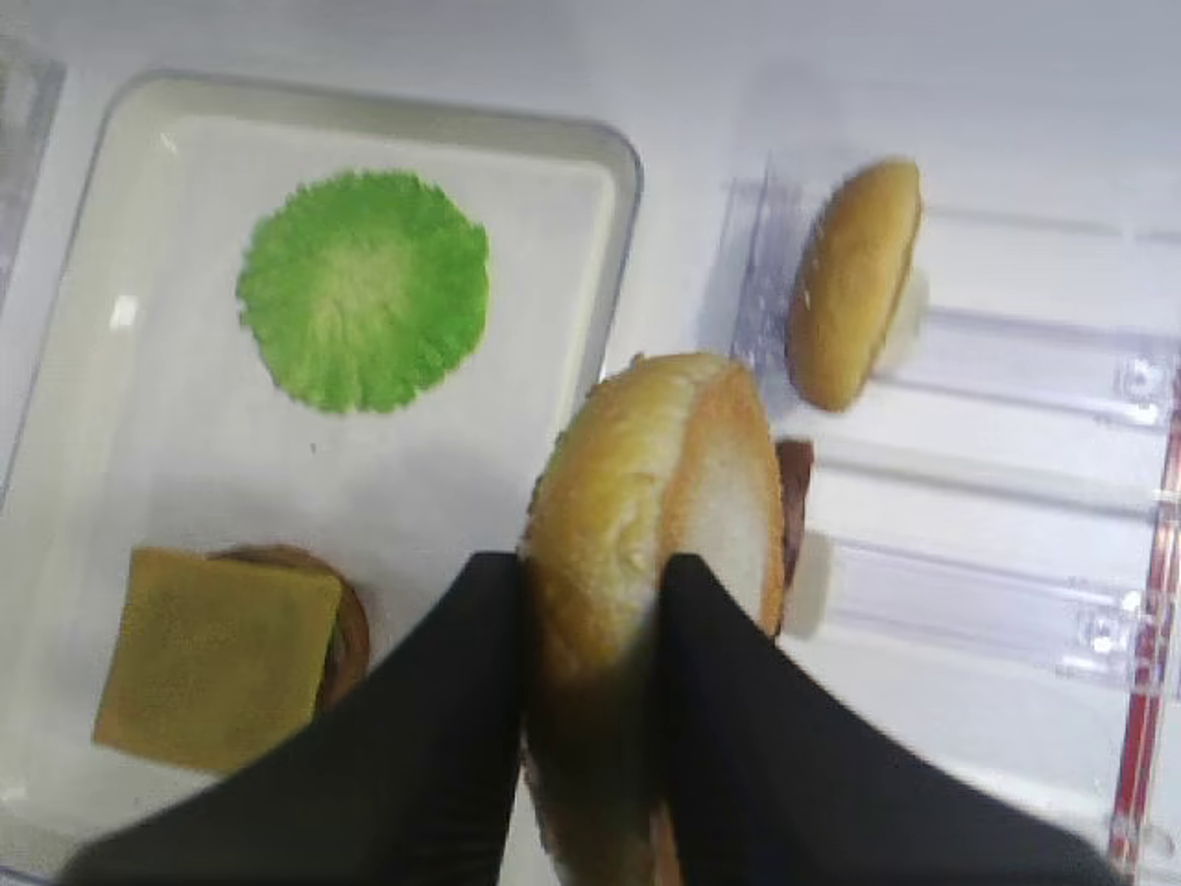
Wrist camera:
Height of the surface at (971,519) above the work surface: 0.00 m.
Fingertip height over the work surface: 0.25 m.
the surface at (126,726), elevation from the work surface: 0.04 m.
